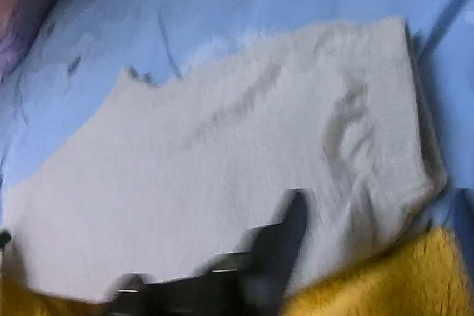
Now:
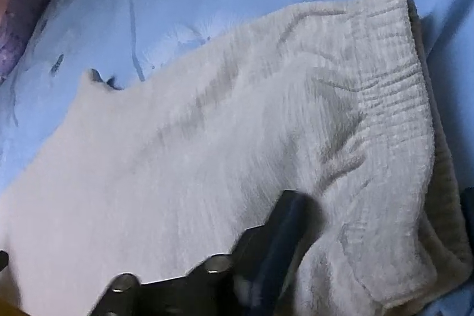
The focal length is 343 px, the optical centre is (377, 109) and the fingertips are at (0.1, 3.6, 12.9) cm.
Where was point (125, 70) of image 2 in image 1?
[161, 69]
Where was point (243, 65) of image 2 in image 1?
[285, 64]
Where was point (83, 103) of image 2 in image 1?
[119, 96]
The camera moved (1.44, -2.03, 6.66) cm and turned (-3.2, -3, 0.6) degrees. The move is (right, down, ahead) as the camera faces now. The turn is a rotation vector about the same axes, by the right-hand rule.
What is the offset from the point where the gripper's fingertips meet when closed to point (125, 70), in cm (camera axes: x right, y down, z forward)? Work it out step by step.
In image 1: (161, 69)
Lens distortion: too large to triangulate
Depth by eye: about 24.4 cm
Right of the camera: about -22.5 cm
Down from the camera: about -3.5 cm
From the fingertips = (right, down, depth) - fingertips = (-22.5, -3.5, 24.4) - (0.1, 3.6, 12.9) = (-22.6, -7.1, 11.5) cm
If I closed now, would that point be between the fingertips? no
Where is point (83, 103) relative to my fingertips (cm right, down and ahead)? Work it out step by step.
In image 1: (119, 96)
Lens distortion: too large to triangulate
Depth by eye: about 20.6 cm
Right of the camera: about -24.5 cm
Down from the camera: about -0.5 cm
From the fingertips = (right, down, depth) - fingertips = (-24.5, -0.5, 20.6) - (0.1, 3.6, 12.9) = (-24.6, -4.1, 7.7) cm
If I closed now, would that point be between the fingertips? no
